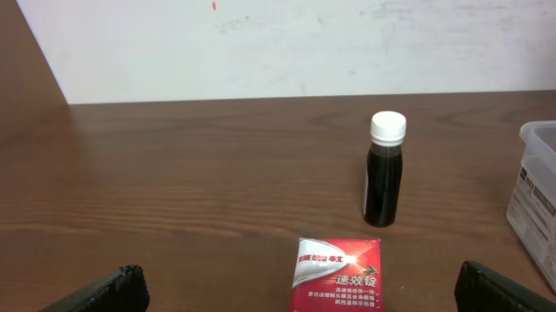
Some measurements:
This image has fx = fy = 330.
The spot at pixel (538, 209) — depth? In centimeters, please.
25

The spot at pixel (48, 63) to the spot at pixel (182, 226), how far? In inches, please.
19

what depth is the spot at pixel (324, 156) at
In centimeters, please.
44

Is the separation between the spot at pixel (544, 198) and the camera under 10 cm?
no

